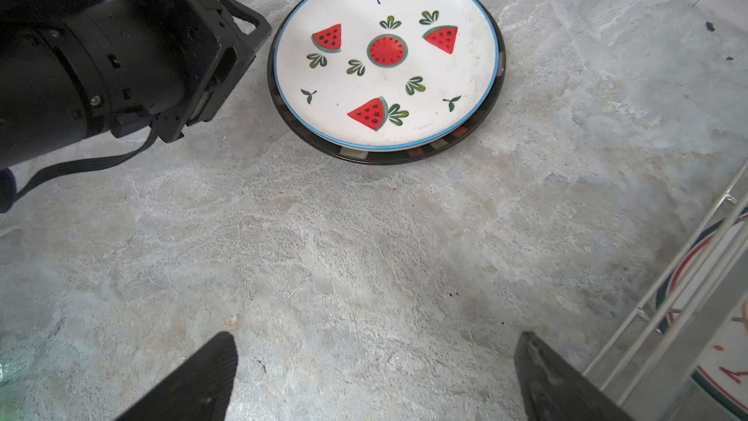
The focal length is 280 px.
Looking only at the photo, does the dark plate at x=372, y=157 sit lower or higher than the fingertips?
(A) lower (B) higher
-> (B)
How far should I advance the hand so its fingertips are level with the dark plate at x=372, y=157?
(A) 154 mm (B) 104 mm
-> (A)
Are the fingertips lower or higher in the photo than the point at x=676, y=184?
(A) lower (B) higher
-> (A)
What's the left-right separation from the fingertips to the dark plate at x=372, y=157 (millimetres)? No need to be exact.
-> 7 mm to the right.
